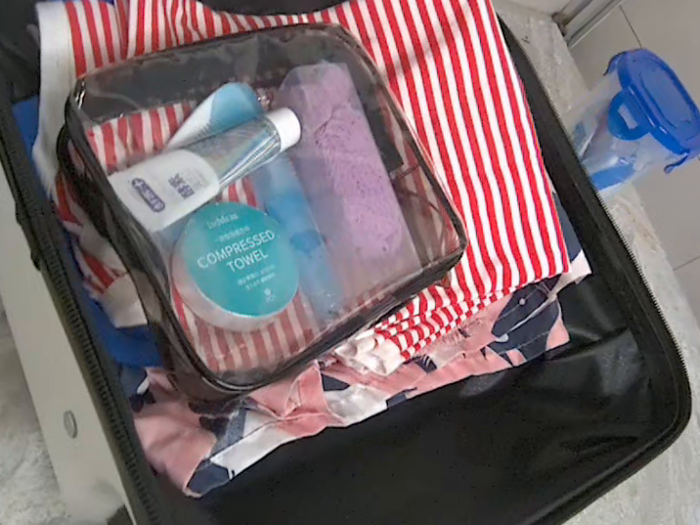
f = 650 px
To reach the white tube, the red-and-white striped cloth located at column 422, row 24 would have to move horizontally in the image, toward the left.
Left/right direction to push the blue-lidded container located at column 637, row 126 to the red-and-white striped cloth located at column 422, row 24: left.
compared to the purple knitted roll, the blue-lidded container located at column 637, row 126 is more to the right in this shot.
The vertical direction in the picture that takes the purple knitted roll to the red-and-white striped cloth located at column 422, row 24 is up.
the depth move for the blue-lidded container located at column 637, row 126 to reach the white tube, relative to the camera, is closer
